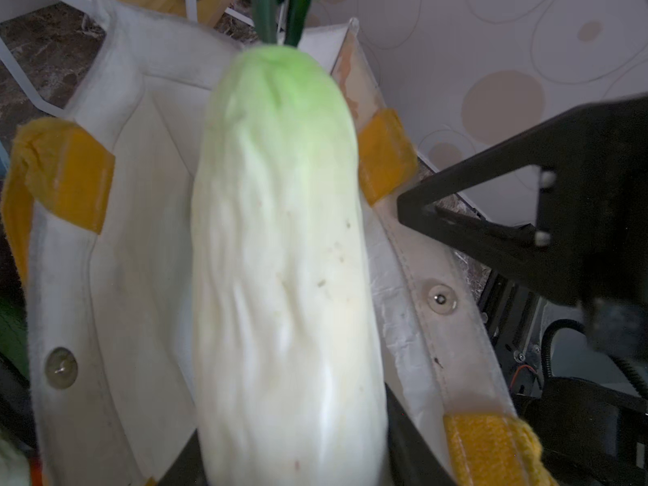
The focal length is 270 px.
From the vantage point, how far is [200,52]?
0.138 metres

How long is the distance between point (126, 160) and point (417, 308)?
16.9 cm

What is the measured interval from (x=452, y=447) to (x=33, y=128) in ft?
0.654

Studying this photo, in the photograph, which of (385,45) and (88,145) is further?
(385,45)

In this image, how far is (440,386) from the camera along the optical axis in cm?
13.4

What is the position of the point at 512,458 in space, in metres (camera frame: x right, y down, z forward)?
(0.072, 0.078, 0.111)

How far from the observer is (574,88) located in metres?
0.370

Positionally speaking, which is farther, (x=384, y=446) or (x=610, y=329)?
(x=610, y=329)

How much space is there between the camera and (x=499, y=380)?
5.04 inches

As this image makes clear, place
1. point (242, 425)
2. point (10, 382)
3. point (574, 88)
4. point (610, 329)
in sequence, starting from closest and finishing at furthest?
1. point (242, 425)
2. point (610, 329)
3. point (10, 382)
4. point (574, 88)

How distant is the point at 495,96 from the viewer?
42.1 cm

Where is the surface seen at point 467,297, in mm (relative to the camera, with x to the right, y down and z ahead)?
(73, 26, 145)

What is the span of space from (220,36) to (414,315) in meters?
0.170

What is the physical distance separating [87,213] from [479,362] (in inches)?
7.24

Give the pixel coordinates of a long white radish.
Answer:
(280,252)

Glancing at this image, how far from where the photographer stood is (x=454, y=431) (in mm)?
122

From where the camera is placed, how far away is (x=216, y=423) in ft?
0.198

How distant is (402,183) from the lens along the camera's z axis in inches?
6.20
